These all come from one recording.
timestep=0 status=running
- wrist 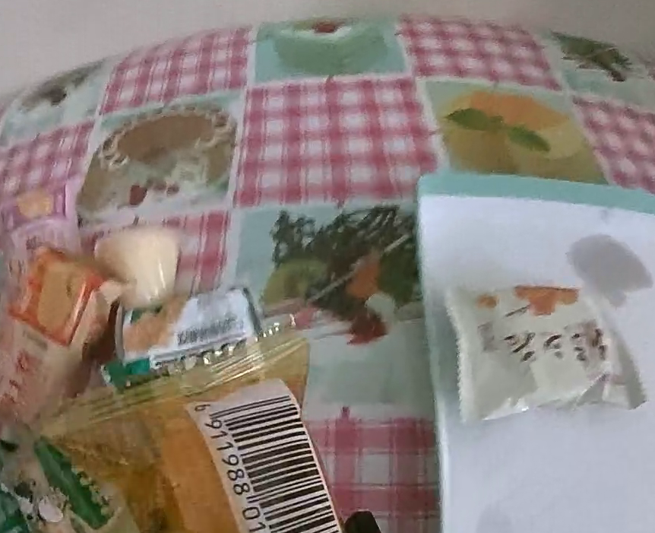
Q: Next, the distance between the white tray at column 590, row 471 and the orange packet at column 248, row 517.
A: 15.7 cm
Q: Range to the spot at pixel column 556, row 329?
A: 18.1 cm
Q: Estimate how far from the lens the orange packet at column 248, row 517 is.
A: 8.0 cm
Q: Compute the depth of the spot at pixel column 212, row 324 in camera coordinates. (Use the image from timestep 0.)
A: 19.0 cm
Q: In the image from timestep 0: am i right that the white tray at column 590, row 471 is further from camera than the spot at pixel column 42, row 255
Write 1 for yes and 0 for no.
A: 0
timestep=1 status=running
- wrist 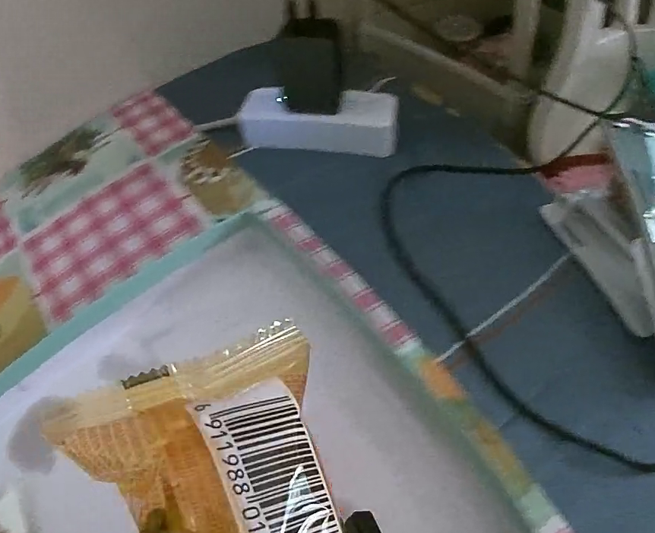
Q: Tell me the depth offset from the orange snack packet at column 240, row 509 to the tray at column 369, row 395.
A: 14.2 cm
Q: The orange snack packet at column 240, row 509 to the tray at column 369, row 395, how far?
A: 14.8 cm
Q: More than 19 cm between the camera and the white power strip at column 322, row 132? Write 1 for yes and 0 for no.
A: 1
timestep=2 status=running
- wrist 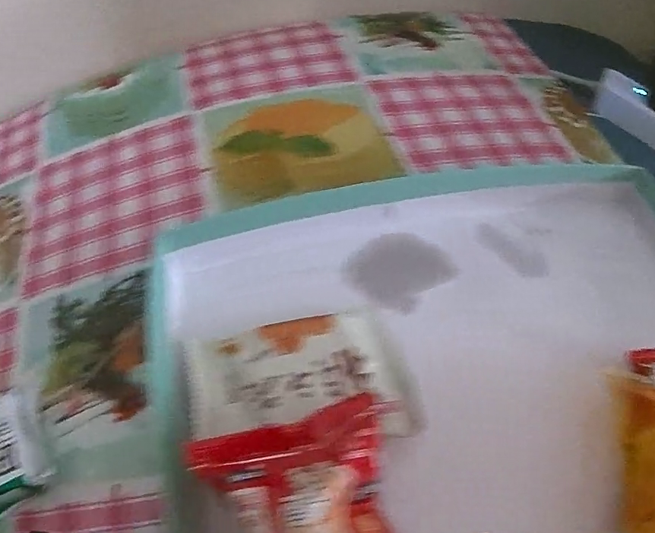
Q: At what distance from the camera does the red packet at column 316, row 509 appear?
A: 12.3 cm
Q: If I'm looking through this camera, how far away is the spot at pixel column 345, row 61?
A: 33.6 cm
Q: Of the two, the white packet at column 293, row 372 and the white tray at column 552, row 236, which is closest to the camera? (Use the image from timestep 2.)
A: the white packet
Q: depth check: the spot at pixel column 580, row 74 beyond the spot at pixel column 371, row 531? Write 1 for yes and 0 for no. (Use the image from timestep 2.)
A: 1
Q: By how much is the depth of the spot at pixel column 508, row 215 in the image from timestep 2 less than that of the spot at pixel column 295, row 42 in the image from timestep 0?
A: 10.4 cm
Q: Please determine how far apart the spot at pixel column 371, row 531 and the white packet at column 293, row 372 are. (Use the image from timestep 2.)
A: 6.7 cm
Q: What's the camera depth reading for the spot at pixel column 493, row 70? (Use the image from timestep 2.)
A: 33.8 cm
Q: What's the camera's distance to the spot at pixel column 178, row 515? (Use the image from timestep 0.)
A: 7.9 cm
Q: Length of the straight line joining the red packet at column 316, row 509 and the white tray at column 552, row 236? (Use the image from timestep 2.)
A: 19.5 cm
